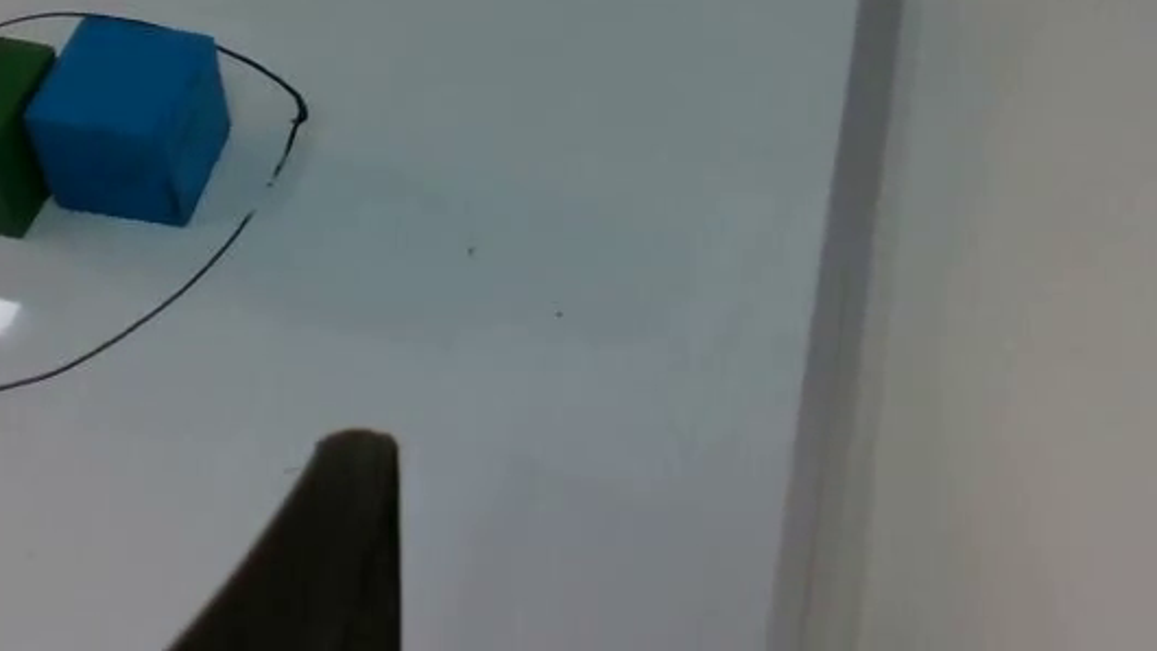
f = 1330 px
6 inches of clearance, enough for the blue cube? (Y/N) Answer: Y
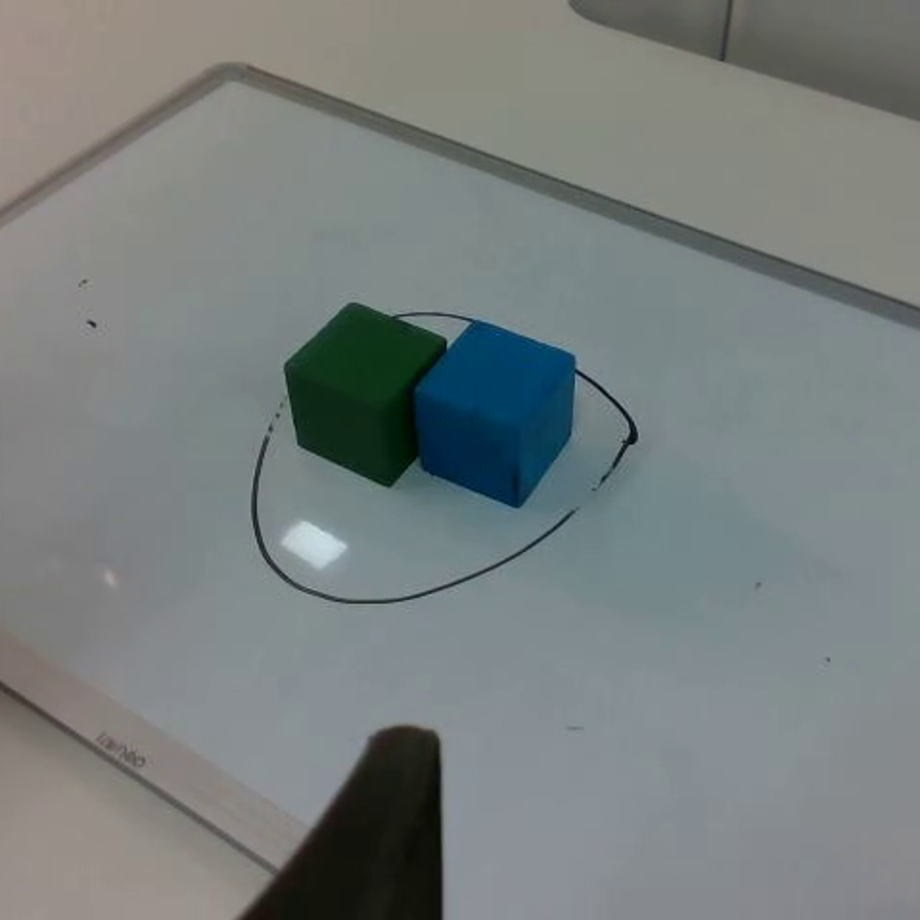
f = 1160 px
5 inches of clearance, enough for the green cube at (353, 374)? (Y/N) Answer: Y
